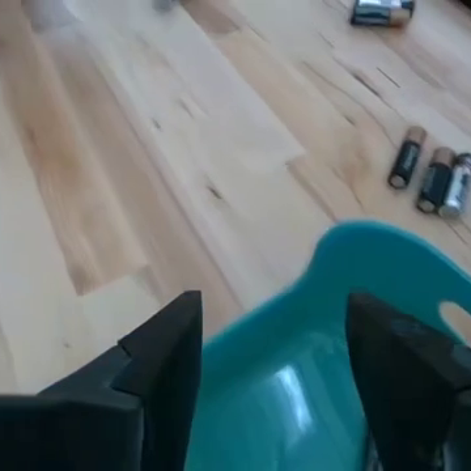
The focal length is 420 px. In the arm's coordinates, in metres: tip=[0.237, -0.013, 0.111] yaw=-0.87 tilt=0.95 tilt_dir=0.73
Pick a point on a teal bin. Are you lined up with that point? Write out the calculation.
Teal bin: pixel (280, 420)
Where the gripper would land if lowered straight down: (265, 407)
Gap right in the picture ≈ 0.007 m
Gap up in the picture ≈ -0.006 m
Picture right, in the arm's axes = (cos(yaw), sin(yaw)) = (cos(-0.87), sin(-0.87)) = (0.645, -0.764)
Picture up, in the arm's axes = (-sin(yaw), cos(yaw)) = (0.764, 0.645)
Move = gap right × picture right + gap up × picture up = 0.007 × (0.645, -0.764) + (-0.006) × (0.764, 0.645) = (0.000, -0.009) m
Goal = tip + move = (0.237, -0.013) + (0.000, -0.009) = (0.237, -0.022) m
Length of the move = √(0.000² + (-0.009)²) = 0.009 m
Lined up (within 0.02 m)? 0.009 < 0.02, so yes
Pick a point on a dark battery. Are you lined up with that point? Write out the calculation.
Dark battery: pixel (440, 169)
Where the gripper would land if lowered straight down: (265, 407)
Gap right in the picture ≈ 0.117 m
Gap up in the picture ≈ 0.138 m
Picture right, in the arm's axes = (cos(yaw), sin(yaw)) = (cos(-0.87), sin(-0.87)) = (0.645, -0.764)
Picture up, in the arm's axes = (-sin(yaw), cos(yaw)) = (0.764, 0.645)
Move = gap right × picture right + gap up × picture up = 0.117 × (0.645, -0.764) + 0.138 × (0.764, 0.645) = (0.181, 0.000) m
Goal = tip + move = (0.237, -0.013) + (0.181, 0.000) = (0.418, -0.013) m
Length of the move = √(0.181² + 0.000²) = 0.181 m
Lined up (within 0.02 m)? 0.181 ≥ 0.02, so no
